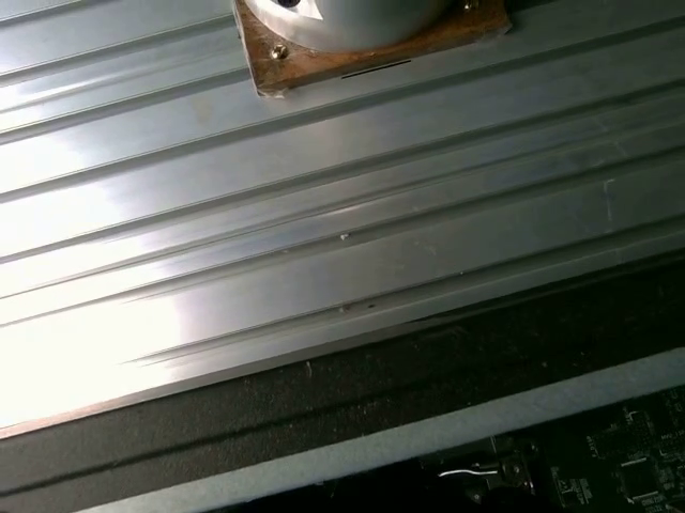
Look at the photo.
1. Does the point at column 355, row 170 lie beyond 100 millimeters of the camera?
yes
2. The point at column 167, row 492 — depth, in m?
Its depth is about 0.066 meters.
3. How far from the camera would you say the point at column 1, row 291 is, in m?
Its depth is about 0.253 meters.
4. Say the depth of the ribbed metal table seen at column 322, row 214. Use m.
It's about 0.251 meters away.
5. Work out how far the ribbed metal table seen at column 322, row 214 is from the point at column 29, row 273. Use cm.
About 18.2 centimeters, straight-line.
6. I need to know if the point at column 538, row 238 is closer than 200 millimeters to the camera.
no
